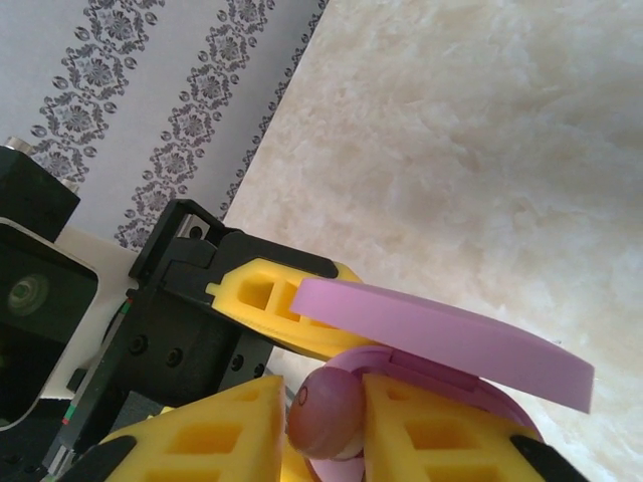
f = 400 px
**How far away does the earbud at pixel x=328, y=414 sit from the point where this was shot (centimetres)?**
8.0

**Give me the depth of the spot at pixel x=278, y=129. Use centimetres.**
55.3

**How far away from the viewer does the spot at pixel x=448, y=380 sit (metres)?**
0.087

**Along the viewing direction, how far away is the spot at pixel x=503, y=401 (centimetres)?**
8.4

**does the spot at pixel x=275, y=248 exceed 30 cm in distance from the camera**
no

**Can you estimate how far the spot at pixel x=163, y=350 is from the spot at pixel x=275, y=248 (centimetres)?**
5.2

